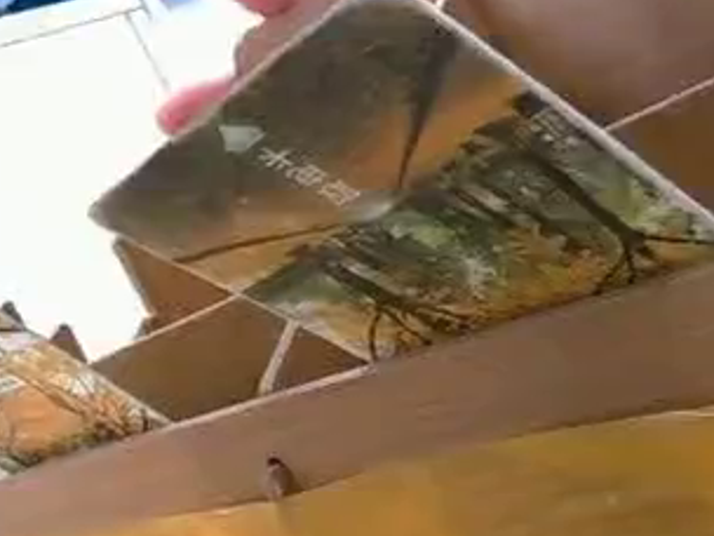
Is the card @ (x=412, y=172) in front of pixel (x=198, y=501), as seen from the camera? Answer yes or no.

yes

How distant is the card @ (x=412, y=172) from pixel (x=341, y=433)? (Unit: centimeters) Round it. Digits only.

5

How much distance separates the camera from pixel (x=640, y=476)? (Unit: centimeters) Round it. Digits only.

12

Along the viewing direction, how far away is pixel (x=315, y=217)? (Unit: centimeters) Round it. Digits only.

11

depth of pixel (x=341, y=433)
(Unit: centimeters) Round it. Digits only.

15

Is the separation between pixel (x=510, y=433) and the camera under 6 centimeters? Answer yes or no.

no

